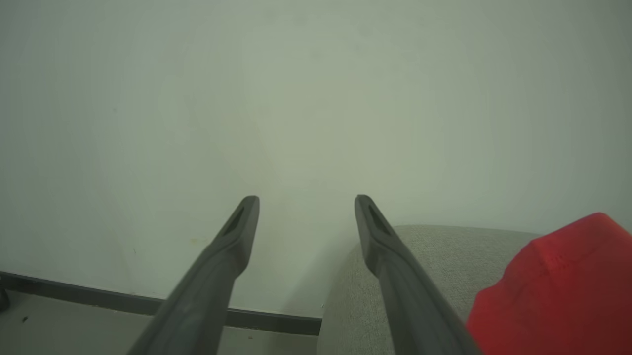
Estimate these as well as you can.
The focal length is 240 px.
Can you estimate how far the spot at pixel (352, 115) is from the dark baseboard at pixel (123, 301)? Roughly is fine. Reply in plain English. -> The Euclidean distance from the dark baseboard at pixel (123, 301) to the spot at pixel (352, 115) measures 0.58m.
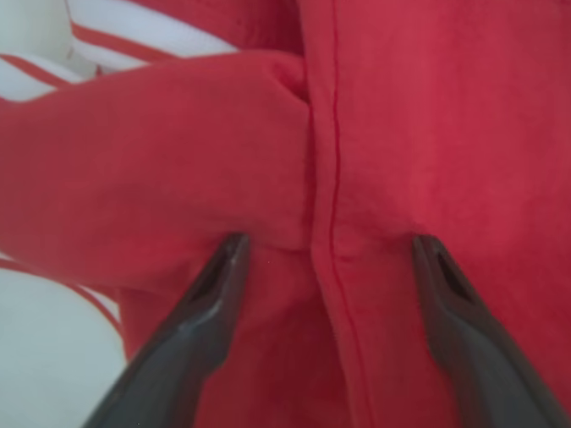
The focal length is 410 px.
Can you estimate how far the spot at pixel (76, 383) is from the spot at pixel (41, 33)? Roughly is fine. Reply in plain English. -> The Euclidean distance from the spot at pixel (41, 33) to the spot at pixel (76, 383) measures 0.11m.
